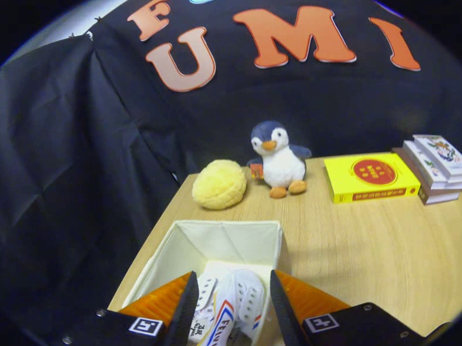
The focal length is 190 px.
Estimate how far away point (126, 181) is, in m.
0.905
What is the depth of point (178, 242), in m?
0.319
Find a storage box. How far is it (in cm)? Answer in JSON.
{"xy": [218, 246], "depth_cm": 34.0}
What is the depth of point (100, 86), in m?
0.671
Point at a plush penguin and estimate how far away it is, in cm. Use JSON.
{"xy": [284, 165], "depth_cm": 48.9}
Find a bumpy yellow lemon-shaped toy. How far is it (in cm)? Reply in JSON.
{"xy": [218, 190], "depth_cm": 51.6}
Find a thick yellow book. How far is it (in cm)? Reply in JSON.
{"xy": [370, 175], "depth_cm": 41.9}
